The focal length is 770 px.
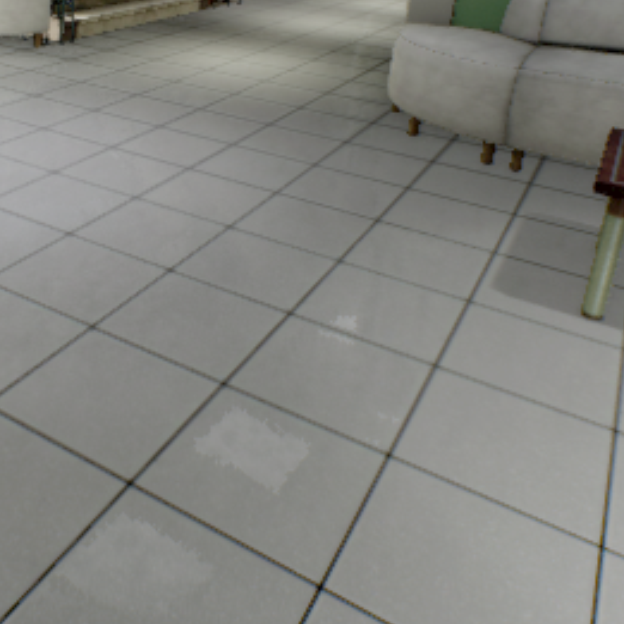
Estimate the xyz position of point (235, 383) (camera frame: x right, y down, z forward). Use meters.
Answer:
(-0.25, 0.20, 2.45)

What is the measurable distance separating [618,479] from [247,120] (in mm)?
3088

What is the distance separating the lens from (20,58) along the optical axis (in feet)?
18.2

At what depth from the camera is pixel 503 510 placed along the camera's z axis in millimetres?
2214

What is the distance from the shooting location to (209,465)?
213 cm

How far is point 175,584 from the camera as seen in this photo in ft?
5.94

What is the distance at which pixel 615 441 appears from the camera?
100 inches

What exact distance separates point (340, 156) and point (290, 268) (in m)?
1.46

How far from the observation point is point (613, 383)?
2.80 meters

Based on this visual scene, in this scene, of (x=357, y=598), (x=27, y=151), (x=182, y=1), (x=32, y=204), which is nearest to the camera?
(x=357, y=598)

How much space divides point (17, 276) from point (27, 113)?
2.06 metres

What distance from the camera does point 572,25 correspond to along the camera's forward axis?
180 inches

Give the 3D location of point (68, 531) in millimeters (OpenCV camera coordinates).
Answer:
(-576, 497, 1857)

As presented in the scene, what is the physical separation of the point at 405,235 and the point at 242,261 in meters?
0.82

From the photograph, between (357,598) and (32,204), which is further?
(32,204)

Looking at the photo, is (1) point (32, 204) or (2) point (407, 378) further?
(1) point (32, 204)

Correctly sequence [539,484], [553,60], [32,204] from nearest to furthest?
[539,484] < [32,204] < [553,60]

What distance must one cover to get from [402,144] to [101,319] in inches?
104

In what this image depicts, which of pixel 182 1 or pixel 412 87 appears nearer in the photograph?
pixel 412 87

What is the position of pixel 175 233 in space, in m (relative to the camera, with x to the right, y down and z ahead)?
(-0.58, -0.34, 3.25)

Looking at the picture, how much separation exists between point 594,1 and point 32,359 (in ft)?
12.5

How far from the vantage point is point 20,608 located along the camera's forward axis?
5.49 feet

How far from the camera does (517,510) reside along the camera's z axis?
87.6 inches
